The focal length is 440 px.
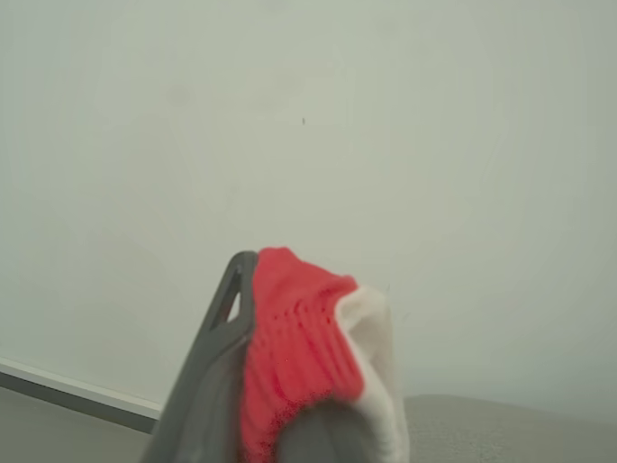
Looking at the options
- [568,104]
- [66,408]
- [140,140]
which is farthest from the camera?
[66,408]

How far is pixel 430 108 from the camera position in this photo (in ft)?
1.736

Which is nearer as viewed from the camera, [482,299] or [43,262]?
[482,299]

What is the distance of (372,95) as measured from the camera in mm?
537

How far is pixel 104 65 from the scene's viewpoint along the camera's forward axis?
58.6 cm

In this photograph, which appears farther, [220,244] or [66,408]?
[66,408]

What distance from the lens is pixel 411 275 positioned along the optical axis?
0.583m

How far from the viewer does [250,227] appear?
0.609 metres

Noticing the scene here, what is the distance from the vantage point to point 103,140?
0.616 m

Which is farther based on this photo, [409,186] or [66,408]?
[66,408]

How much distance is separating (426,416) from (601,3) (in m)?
0.462

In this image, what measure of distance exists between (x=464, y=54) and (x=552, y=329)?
0.354m

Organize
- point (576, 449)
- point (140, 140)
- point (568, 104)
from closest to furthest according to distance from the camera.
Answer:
point (576, 449), point (568, 104), point (140, 140)

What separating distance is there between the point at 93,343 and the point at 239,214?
366 mm

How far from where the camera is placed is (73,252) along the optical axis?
67.4 centimetres

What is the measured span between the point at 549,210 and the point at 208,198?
43.2 centimetres

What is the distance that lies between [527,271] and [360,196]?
0.224 meters

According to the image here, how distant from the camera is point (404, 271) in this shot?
58.4cm

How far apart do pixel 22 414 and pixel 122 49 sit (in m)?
0.664

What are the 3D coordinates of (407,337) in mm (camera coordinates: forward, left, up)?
(605, -135, -146)

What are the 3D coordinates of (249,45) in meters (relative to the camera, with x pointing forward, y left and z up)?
(0.547, 0.074, 0.230)

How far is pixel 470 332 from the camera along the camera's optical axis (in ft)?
1.932

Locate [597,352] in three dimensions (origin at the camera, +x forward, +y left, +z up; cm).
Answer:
(56.3, -36.5, -15.4)
